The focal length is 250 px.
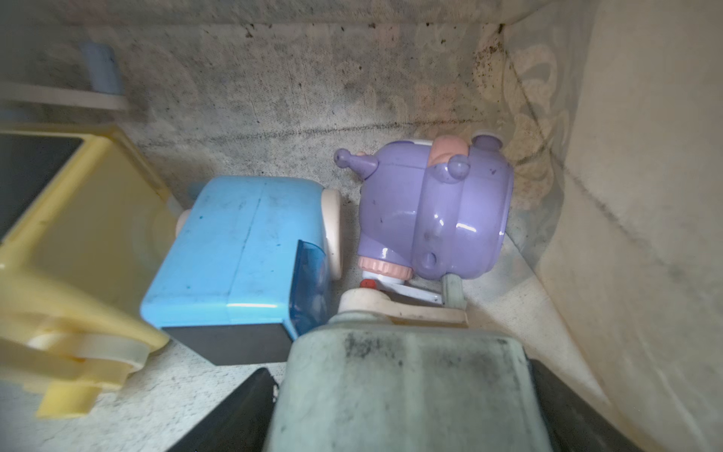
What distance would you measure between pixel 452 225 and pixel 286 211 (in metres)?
0.079

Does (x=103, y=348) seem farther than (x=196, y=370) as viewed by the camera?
No

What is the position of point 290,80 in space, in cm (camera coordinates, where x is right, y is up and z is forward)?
(-5.4, 9.8, 17.8)

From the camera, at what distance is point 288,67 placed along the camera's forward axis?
17.4 cm

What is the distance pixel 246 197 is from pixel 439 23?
0.172 m

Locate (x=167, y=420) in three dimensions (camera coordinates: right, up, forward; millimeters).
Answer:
(-93, -83, 117)

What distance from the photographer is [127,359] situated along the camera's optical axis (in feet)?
0.357

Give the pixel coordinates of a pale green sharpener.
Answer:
(403,344)

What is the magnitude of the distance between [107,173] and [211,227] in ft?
0.136

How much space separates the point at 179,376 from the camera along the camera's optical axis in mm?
127

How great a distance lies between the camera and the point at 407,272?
13.1cm

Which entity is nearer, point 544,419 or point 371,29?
point 544,419

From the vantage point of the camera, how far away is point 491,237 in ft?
0.389

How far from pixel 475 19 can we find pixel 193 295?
0.744 ft

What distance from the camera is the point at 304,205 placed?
0.127m

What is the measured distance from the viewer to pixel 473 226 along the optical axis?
0.388 feet

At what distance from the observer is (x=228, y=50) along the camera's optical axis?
0.161 meters

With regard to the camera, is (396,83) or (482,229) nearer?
(482,229)
